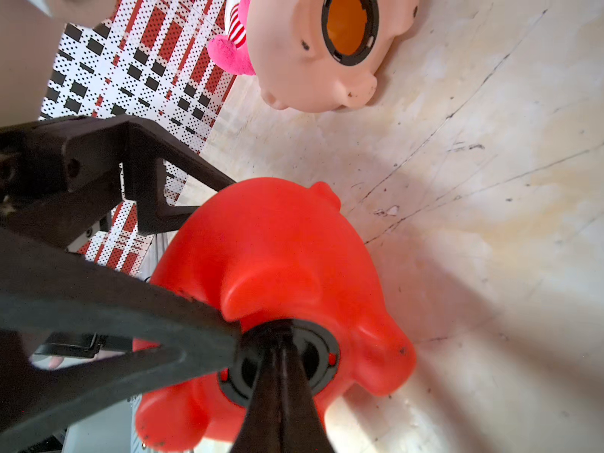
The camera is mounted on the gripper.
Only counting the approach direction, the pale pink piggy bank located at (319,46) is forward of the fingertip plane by 0.115 meters.
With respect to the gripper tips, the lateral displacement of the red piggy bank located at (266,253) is 0.004 meters left.
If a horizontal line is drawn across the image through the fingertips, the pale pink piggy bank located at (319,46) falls above it.
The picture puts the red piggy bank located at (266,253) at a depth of 0.079 meters.
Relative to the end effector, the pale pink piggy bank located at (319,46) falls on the right.
